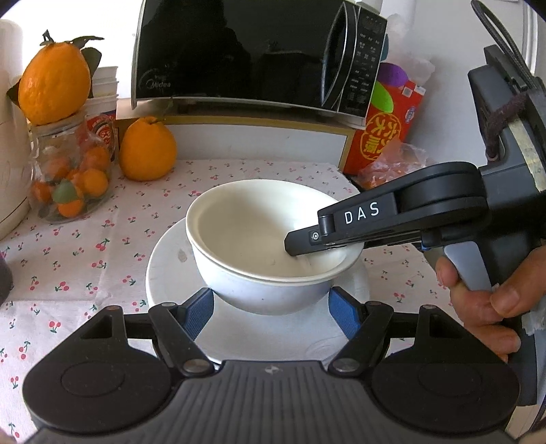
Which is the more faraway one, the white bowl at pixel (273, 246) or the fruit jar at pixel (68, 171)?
the fruit jar

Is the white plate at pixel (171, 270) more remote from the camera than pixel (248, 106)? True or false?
false

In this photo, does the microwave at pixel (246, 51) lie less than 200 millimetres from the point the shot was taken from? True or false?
false

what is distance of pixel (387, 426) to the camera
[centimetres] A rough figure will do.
4 centimetres

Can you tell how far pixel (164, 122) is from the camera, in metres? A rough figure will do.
0.40 metres

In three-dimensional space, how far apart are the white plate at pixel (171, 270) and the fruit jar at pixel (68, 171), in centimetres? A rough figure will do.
20 centimetres

